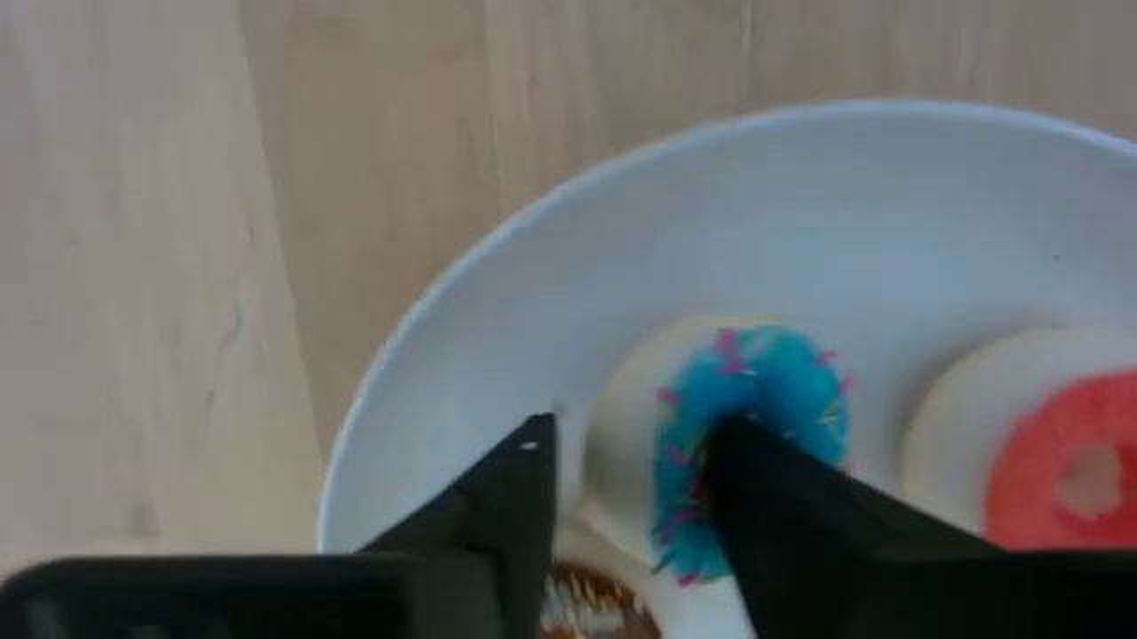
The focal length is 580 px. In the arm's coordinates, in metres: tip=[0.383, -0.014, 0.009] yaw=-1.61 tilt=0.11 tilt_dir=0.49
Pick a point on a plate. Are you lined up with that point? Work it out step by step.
Plate: at (532, 267)
Going straight down, the gripper lands at: (626, 425)
Error right in the picture ≈ -0.018 m
Error up in the picture ≈ 0.029 m
Picture right, in the arm's axes = (cos(yaw), sin(yaw)) = (cos(-1.61), sin(-1.61)) = (-0.039, -0.999)
Picture up, in the arm's axes = (-sin(yaw), cos(yaw)) = (0.999, -0.039)
Move = error right * picture right + error up * picture up = -0.018 * (-0.039, -0.999) + 0.029 * (0.999, -0.039) = (0.030, 0.017) m
Target = tip + move = (0.383, -0.014) + (0.030, 0.017) = (0.413, 0.003) m
Length of the move = sqrt(0.030^2 + 0.017^2) = 0.034 m
Lined up (within 0.02 m)? 0.034 >= 0.02, so no
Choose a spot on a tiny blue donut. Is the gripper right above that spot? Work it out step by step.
Tiny blue donut: at (755, 384)
Going straight down, the gripper lands at: (626, 425)
Error right in the picture ≈ 0.023 m
Error up in the picture ≈ 0.011 m
Picture right, in the arm's axes = (cos(yaw), sin(yaw)) = (cos(-1.61), sin(-1.61)) = (-0.039, -0.999)
Picture up, in the arm's axes = (-sin(yaw), cos(yaw)) = (0.999, -0.039)
Move = error right * picture right + error up * picture up = 0.023 * (-0.039, -0.999) + 0.011 * (0.999, -0.039) = (0.010, -0.023) m
Target = tip + move = (0.383, -0.014) + (0.010, -0.023) = (0.393, -0.037) m
Length of the move = sqrt(0.010^2 + (-0.023)^2) = 0.025 m
Lined up (within 0.02 m)? 0.025 >= 0.02, so no
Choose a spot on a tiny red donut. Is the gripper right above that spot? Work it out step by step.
Tiny red donut: at (1066, 471)
Going straight down, the gripper lands at: (626, 425)
Error right in the picture ≈ 0.077 m
Error up in the picture ≈ -0.004 m
Picture right, in the arm's axes = (cos(yaw), sin(yaw)) = (cos(-1.61), sin(-1.61)) = (-0.039, -0.999)
Picture up, in the arm's axes = (-sin(yaw), cos(yaw)) = (0.999, -0.039)
Move = error right * picture right + error up * picture up = 0.077 * (-0.039, -0.999) + (-0.004) * (0.999, -0.039) = (-0.007, -0.077) m
Target = tip + move = (0.383, -0.014) + (-0.007, -0.077) = (0.376, -0.091) m
Length of the move = sqrt((-0.007)^2 + (-0.077)^2) = 0.077 m
Lined up (within 0.02 m)? 0.077 >= 0.02, so no
